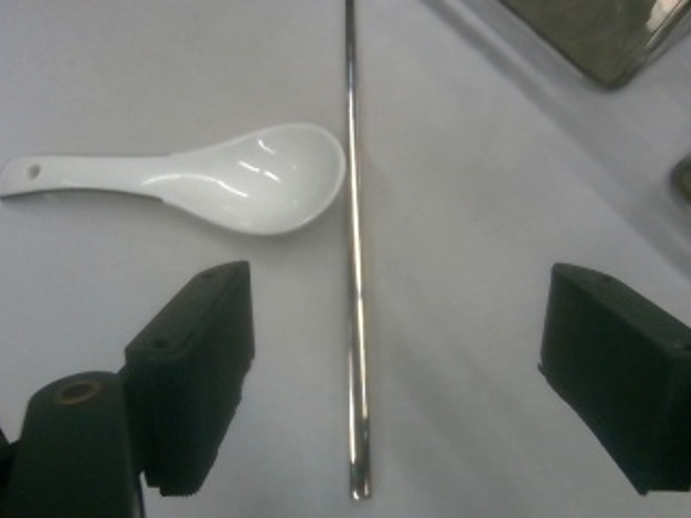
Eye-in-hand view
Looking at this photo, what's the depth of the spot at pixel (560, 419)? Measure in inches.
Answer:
6.1
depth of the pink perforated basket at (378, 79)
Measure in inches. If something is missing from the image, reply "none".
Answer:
none
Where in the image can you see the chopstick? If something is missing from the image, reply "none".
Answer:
(353, 249)
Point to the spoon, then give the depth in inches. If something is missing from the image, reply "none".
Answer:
(212, 184), 6.7 in
